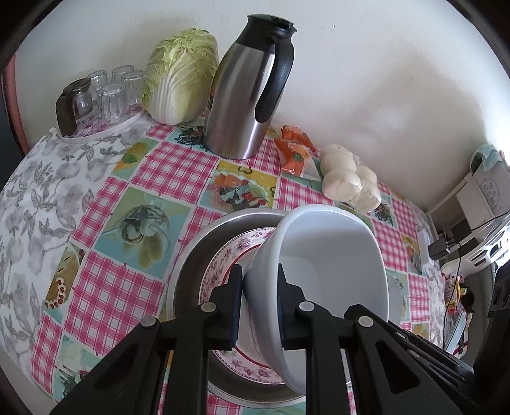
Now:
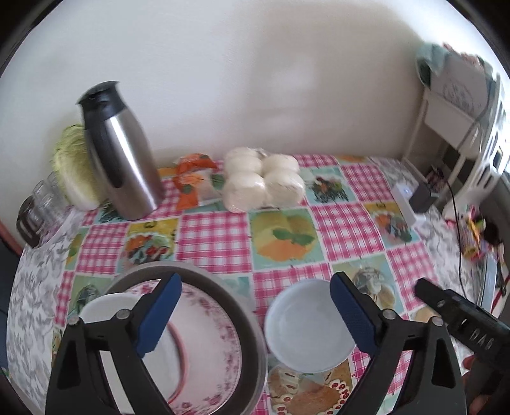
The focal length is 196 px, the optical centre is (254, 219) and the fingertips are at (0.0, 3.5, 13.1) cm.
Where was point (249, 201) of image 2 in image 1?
[343, 194]
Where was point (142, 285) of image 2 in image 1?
[267, 230]
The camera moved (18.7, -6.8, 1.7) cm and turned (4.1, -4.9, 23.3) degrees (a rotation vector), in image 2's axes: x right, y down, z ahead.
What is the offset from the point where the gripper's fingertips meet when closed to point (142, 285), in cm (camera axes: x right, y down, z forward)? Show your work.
Same point in image 1: (267, 230)
Lens distortion: too large to triangulate
Depth ≈ 21.0 cm
Right of the camera ≈ -14.2 cm
Down from the camera ≈ 8.3 cm
Offset = (right, down, depth) − fingertips = (-14.2, 8.3, 21.0) − (0.0, 3.5, 13.1) = (-14.2, 4.8, 7.9) cm
Between the fingers? no
